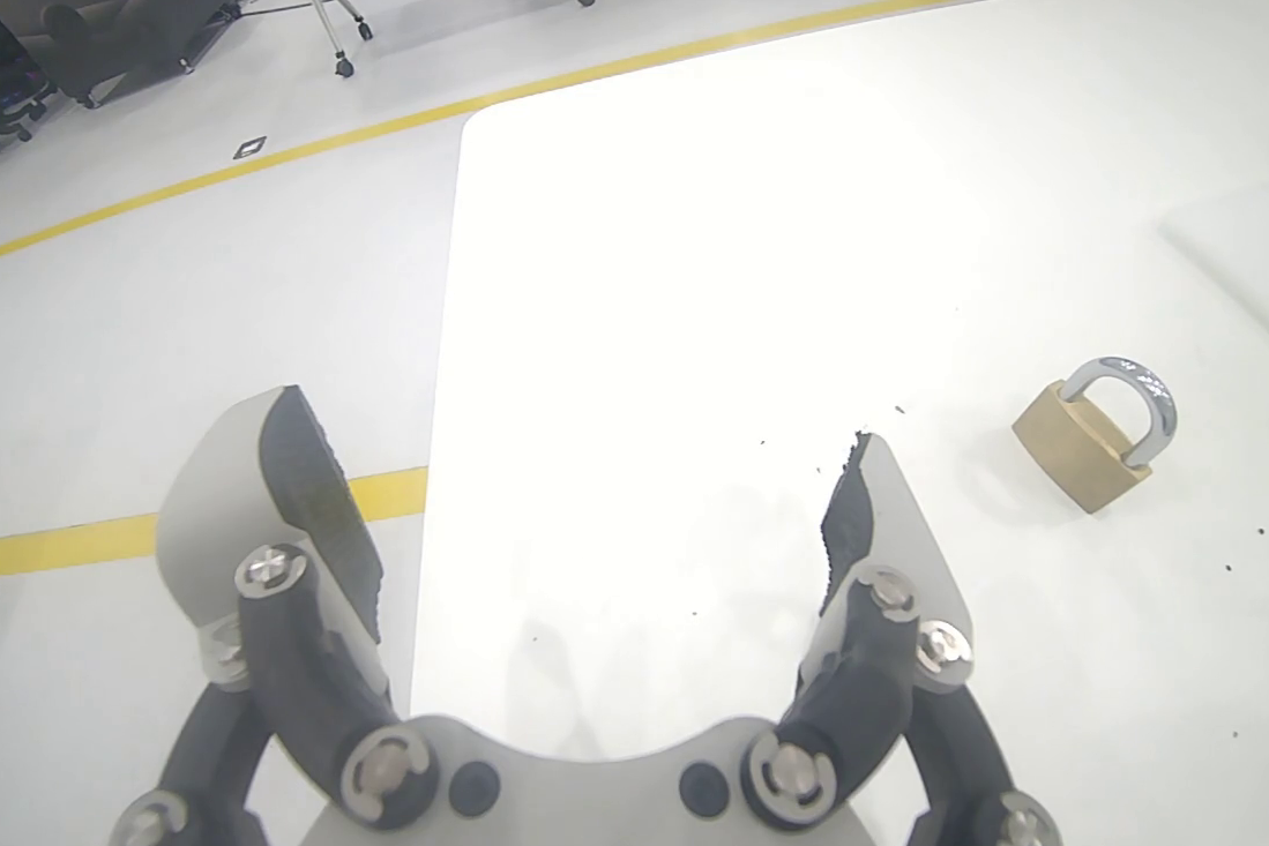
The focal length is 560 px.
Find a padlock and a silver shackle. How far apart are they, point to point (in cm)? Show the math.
Padlock: at (1074, 442), depth ≈ 19.8 cm
Silver shackle: at (1156, 396), depth ≈ 16.3 cm
Offset in the image plane ≈ 1.6 cm
Depth offset = 19.8 - 16.3 = 3.5 cm
Distance = sqrt(offset in the image plane^2 + depth offset^2) = sqrt(1.6^2 + 3.5^2) = 3.8 cm
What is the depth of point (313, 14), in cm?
273.4
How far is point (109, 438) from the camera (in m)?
1.307
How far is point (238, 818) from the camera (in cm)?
7.3
